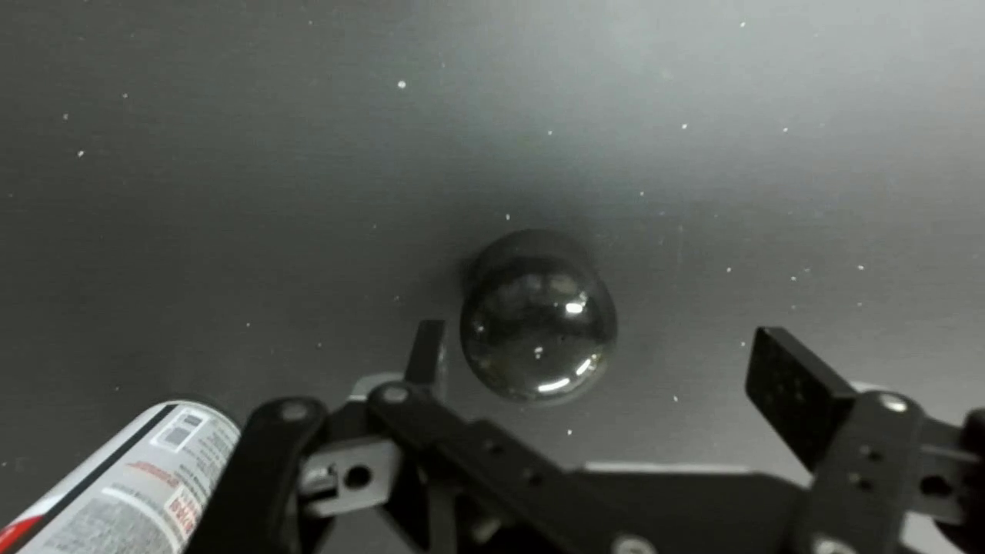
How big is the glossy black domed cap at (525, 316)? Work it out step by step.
True size ≈ 5.0 cm
Endpoints: (462, 316), (615, 316)
Apparent size = 615 - 462 = 153 px
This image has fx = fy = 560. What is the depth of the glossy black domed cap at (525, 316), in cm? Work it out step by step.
Distance from the camera = focal length * true size / apparent size = 560 * 5.0 / 153 = 18.3 cm
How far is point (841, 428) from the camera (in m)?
0.10
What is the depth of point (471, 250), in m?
0.22
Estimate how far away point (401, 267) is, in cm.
22.0
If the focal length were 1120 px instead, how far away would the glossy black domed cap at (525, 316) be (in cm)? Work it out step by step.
Distance from the camera = focal length * true size / apparent size = 1120 * 5.0 / 153 = 36.6 cm
